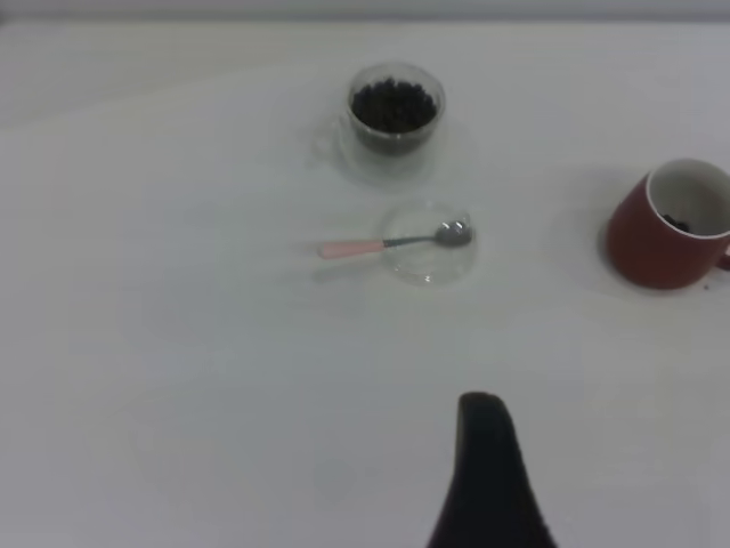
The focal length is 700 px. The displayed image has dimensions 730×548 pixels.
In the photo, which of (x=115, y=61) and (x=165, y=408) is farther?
(x=115, y=61)

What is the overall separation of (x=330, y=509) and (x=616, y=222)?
328 mm

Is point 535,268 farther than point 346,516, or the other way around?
point 535,268

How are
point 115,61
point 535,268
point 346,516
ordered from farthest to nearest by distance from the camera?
point 115,61 > point 535,268 > point 346,516

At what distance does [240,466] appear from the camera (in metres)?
0.51

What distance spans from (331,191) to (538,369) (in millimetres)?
239

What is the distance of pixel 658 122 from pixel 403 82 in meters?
0.26

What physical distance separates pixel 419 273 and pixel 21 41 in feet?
1.53

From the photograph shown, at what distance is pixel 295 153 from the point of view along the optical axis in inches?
25.57

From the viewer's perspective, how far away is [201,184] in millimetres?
629

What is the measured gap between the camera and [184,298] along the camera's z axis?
22.56 inches

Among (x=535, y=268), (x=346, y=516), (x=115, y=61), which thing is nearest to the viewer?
(x=346, y=516)

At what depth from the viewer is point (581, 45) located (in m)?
0.73

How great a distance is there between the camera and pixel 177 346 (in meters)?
0.55

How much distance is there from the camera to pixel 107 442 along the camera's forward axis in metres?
0.52

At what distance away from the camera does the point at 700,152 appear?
0.67m

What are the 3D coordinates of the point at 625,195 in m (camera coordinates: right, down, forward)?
(0.230, -0.079, 0.639)

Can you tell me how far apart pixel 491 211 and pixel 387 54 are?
211 millimetres

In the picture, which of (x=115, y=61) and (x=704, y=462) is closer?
(x=704, y=462)

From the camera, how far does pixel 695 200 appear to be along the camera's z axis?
0.57m

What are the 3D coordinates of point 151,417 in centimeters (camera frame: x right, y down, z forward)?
(-16.5, 10.1, 52.5)

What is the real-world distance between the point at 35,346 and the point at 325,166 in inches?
11.24

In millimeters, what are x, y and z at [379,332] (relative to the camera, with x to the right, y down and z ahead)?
(5, 41, 566)
